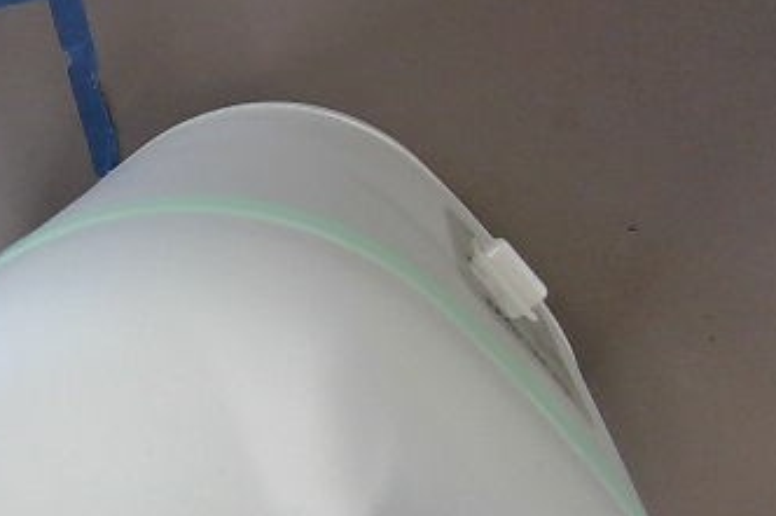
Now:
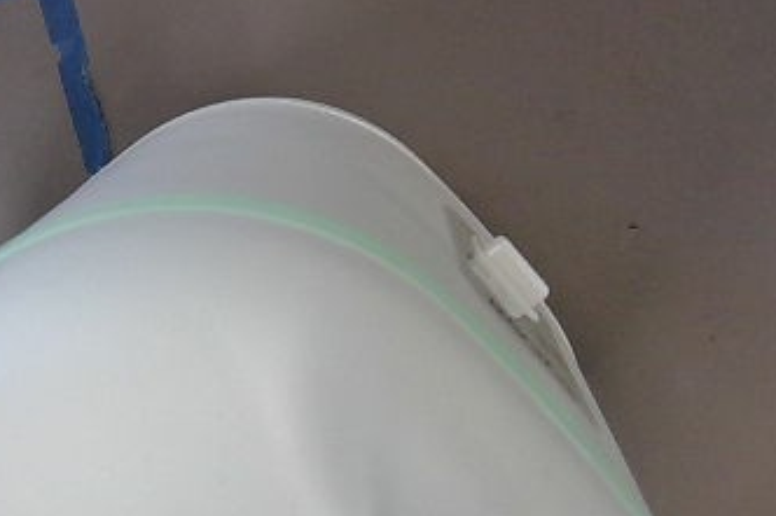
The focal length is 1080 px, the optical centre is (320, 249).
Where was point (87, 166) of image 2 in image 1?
[96, 169]
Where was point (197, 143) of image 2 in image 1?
[204, 146]
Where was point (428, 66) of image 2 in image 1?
[431, 71]
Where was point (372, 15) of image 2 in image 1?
[376, 21]
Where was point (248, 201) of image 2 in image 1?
[253, 201]
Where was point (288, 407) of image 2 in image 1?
[291, 398]
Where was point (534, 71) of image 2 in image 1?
[534, 76]
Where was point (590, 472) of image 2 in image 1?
[584, 464]
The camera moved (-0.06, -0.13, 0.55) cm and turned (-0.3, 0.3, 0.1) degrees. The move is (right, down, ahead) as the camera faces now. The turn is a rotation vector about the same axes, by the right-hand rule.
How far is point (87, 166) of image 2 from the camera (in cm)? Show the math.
Match in image 1: (96, 169)
Lens distortion: small
Without the rotation = (96, 169) rotated by (0.3, -0.3, -0.1) degrees = (90, 164)
Disparity in x = 90 - 87 = 3 px, too small to triangulate
Depth by eye ≈ 32.4 cm
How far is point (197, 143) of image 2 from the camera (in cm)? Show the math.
Match in image 1: (204, 146)
Lens distortion: small
Without the rotation = (204, 146) rotated by (0.3, -0.3, -0.1) degrees = (198, 140)
Disparity in y = 140 - 143 = -3 px, too small to triangulate
Depth by eye ≈ 23.6 cm
